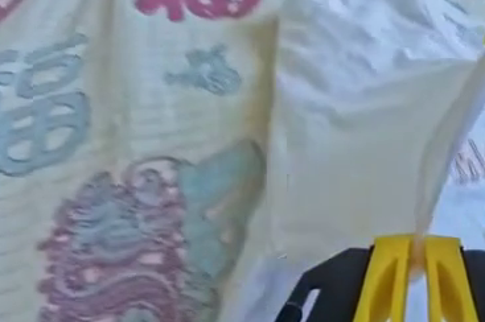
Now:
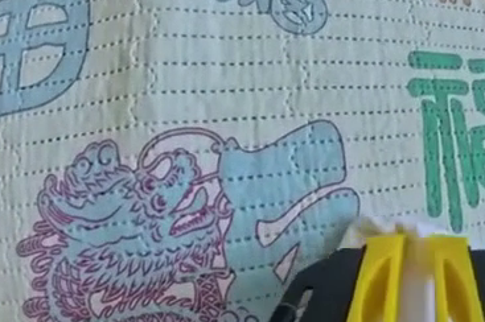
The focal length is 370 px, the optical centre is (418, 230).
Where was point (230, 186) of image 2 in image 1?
[185, 188]
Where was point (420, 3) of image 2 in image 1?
[305, 59]
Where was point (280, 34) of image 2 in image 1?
[211, 96]
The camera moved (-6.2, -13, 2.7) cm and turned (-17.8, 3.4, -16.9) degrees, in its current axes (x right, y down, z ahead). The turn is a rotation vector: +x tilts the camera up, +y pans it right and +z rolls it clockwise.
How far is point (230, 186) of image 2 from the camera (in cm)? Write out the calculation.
Match in image 1: (185, 188)
Lens distortion: too large to triangulate
Estimated depth: about 17.7 cm
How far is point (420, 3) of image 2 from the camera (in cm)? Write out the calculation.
Match in image 1: (305, 59)
Lens distortion: too large to triangulate
Estimated depth: about 22.8 cm
